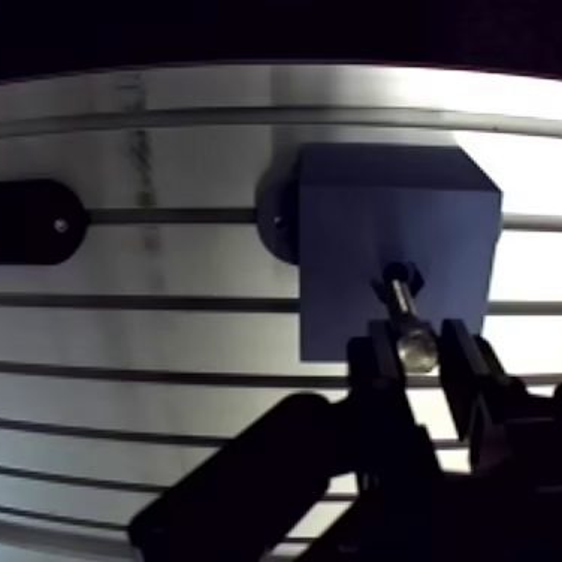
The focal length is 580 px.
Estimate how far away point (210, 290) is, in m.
0.298
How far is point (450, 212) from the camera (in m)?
0.204
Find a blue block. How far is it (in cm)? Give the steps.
Location: (396, 202)
Edge pixels: (298, 252), (493, 252)
Size in the image = 493 - 298 = 195 px
True size: about 7.4 cm
Distance from the camera = focal length * true size / size in the image = 580 * 7.4 / 195 = 22.0 cm
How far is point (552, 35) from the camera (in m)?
0.242
